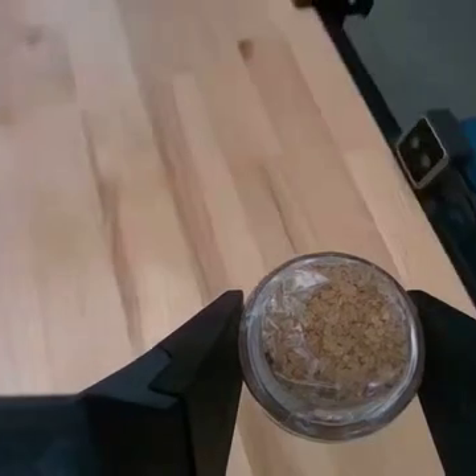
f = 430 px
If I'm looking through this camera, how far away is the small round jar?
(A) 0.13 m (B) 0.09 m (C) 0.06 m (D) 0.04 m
B
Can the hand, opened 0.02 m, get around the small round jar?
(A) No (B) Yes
A
